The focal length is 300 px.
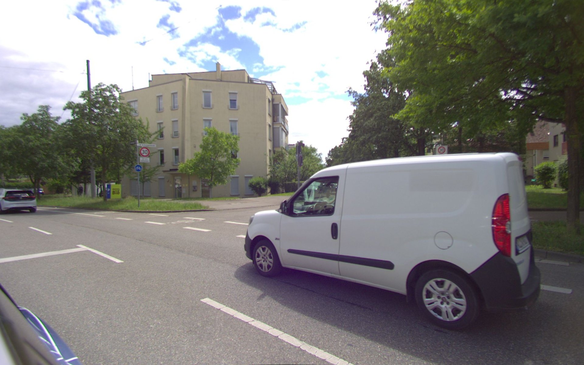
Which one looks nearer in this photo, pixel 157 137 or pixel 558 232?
pixel 558 232

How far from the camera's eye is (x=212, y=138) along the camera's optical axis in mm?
25857

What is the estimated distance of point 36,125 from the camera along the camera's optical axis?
93.5 feet

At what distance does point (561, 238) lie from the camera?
8.10 feet

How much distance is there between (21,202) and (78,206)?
4284mm

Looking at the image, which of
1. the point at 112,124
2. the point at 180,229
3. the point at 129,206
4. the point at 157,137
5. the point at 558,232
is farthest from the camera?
the point at 157,137

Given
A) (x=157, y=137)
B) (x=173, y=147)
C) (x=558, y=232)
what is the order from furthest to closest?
1. (x=173, y=147)
2. (x=157, y=137)
3. (x=558, y=232)

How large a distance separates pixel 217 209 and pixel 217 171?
31.7ft

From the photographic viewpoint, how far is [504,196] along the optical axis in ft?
9.05

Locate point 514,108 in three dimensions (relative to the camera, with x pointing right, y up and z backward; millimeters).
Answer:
(6673, 2086, -8923)

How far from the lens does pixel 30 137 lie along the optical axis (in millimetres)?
26947

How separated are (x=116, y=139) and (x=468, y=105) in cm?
2024

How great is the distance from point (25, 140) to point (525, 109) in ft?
118

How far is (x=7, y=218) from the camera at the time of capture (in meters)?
15.9

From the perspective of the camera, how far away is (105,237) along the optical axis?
361 inches

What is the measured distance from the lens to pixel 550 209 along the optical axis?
2.53 m

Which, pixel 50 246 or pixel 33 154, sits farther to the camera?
pixel 33 154

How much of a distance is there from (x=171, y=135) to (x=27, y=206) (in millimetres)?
16300

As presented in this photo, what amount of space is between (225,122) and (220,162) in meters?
7.01

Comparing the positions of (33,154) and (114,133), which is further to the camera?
(33,154)

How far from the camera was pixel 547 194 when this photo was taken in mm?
2573

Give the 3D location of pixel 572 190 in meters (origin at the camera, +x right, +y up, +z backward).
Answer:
(2.32, -0.07, -2.47)

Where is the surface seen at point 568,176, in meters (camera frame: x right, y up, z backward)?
(2.31, 0.04, -2.49)
